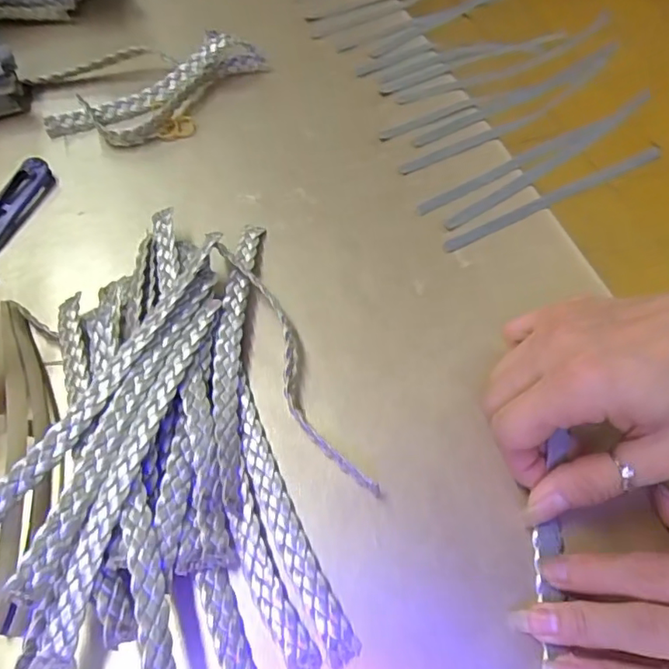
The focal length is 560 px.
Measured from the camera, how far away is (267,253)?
330 millimetres

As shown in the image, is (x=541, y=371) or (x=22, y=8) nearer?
(x=541, y=371)

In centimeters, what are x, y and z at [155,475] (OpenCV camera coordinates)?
(-8.0, 6.3, 25.0)

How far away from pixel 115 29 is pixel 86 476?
1.262 feet

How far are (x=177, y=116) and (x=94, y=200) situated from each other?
86 millimetres

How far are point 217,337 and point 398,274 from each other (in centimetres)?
10.9

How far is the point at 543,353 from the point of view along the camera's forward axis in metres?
0.238

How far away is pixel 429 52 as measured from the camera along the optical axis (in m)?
0.431

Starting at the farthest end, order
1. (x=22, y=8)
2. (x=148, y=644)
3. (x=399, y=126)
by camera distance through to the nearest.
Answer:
(x=22, y=8)
(x=399, y=126)
(x=148, y=644)

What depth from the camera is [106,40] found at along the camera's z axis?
460 mm

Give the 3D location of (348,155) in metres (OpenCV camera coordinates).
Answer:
(0.009, -0.119, 0.376)

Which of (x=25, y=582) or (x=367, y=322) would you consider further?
(x=367, y=322)

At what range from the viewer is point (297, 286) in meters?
0.320

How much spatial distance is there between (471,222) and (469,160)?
0.177 ft

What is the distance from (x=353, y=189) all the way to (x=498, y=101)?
13.0cm

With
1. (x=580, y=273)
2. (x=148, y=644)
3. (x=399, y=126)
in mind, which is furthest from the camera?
(x=399, y=126)

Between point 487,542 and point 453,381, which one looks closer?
point 487,542

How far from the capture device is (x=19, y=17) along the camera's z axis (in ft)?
1.462

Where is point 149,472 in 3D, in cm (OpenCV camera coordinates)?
(-8.2, 6.1, 24.9)

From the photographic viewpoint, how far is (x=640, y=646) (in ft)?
0.654

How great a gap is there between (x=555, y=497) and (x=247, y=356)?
16.1 centimetres

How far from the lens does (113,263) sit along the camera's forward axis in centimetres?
32.8

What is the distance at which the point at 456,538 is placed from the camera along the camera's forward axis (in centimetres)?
25.0
